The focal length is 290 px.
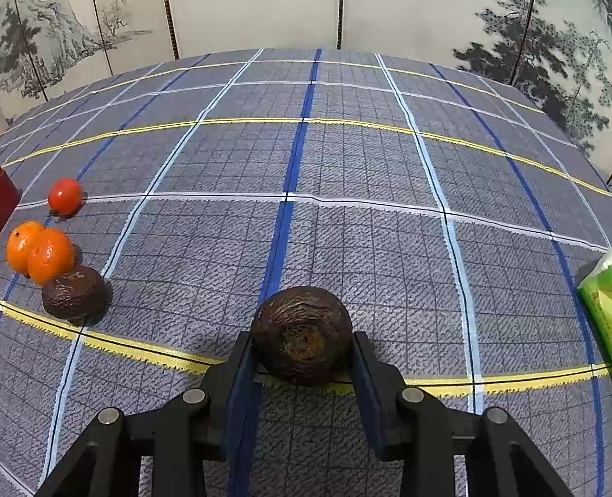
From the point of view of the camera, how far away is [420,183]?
19.5 cm

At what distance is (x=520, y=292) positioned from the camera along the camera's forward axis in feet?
0.460

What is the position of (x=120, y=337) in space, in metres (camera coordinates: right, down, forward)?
(-0.095, 0.044, 0.123)

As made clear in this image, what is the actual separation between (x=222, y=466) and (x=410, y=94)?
0.388 metres

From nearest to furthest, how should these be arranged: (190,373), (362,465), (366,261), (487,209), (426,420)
1. (426,420)
2. (362,465)
3. (190,373)
4. (366,261)
5. (487,209)

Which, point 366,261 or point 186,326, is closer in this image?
point 186,326

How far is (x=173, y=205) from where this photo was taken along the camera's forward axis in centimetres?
18.1

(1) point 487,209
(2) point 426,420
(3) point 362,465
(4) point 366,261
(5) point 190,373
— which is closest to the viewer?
(2) point 426,420

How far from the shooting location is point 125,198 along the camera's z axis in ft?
0.617

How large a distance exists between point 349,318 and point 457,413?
5.6cm

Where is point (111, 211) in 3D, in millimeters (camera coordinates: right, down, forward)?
(-142, -29, 179)

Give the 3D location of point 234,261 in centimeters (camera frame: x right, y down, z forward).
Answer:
(-3.8, 0.7, 15.3)

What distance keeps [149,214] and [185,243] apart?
1.70 inches

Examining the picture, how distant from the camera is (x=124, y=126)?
10.58 inches

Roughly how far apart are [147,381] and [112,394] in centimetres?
2.2

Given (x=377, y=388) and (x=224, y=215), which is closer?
(x=377, y=388)

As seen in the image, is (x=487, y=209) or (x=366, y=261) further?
(x=487, y=209)

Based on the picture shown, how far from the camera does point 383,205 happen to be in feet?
0.589

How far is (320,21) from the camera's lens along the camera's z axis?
2.045 feet

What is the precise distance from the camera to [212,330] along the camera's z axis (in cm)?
12.8

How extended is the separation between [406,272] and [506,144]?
236 mm

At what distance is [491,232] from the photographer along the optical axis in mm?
169

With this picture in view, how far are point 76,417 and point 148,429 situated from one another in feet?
0.273
